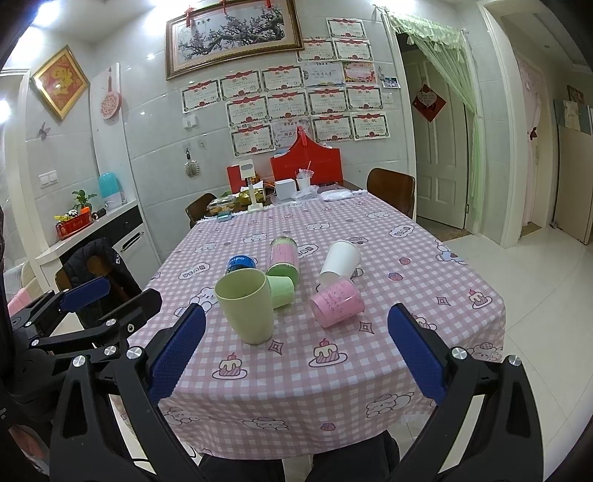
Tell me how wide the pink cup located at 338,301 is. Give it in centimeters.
7.7 centimeters wide.
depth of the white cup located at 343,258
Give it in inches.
Estimated at 16.9 inches.
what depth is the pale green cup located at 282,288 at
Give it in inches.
Approximately 15.4 inches.
